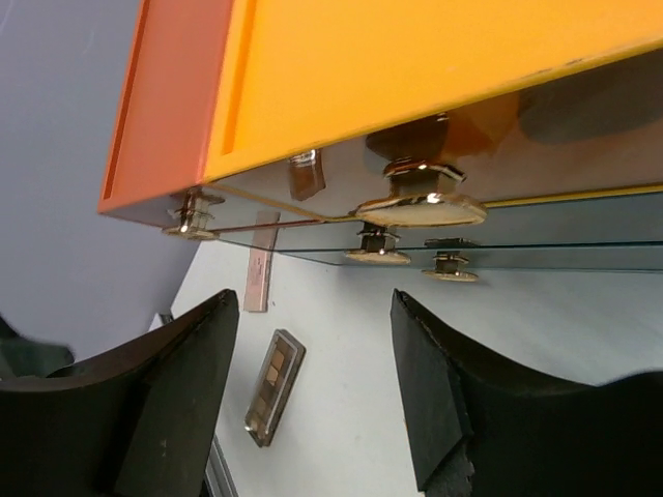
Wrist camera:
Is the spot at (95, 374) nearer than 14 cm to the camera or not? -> Yes
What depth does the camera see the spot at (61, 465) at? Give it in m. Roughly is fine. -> 0.06 m.
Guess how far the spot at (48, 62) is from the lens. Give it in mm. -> About 499 mm.
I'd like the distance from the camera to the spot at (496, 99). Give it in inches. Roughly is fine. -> It's 3 in away.
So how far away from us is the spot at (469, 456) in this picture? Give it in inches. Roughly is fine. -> Somewhere near 3 in.
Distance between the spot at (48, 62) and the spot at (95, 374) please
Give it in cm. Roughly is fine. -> About 59 cm.
